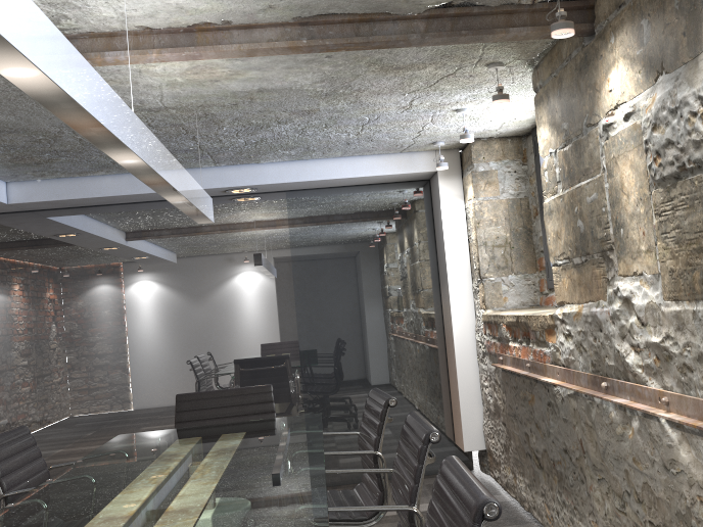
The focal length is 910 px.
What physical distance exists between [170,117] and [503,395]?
2343 millimetres

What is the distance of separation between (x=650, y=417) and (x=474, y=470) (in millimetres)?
3453

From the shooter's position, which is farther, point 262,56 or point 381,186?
point 381,186

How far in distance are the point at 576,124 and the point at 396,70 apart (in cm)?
84

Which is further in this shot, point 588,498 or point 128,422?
point 128,422

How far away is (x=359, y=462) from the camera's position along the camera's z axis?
613 centimetres

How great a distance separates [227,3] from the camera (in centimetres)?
282

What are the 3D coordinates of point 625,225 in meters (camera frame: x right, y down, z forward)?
(0.90, -0.12, 2.91)

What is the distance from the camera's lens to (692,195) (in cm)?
237

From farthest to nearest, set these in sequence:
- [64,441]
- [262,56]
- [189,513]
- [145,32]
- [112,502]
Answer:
[64,441] > [262,56] > [145,32] > [112,502] > [189,513]

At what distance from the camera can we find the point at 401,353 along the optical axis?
6.18m

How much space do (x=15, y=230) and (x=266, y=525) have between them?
15.2ft

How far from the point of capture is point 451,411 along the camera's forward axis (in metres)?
6.17

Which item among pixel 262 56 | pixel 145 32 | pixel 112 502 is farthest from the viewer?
pixel 262 56

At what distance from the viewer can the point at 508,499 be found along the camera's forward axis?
5164 mm

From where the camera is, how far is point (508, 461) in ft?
16.9

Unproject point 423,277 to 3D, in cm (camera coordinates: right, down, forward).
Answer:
(50, 9, 621)

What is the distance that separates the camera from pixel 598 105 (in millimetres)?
3074

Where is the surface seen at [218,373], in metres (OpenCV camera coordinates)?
(-0.89, 0.73, 6.15)

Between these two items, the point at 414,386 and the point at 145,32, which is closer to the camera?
the point at 145,32

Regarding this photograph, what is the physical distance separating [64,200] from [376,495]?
10.9 feet

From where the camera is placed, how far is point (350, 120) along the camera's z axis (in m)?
4.71

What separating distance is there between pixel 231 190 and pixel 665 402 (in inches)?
152
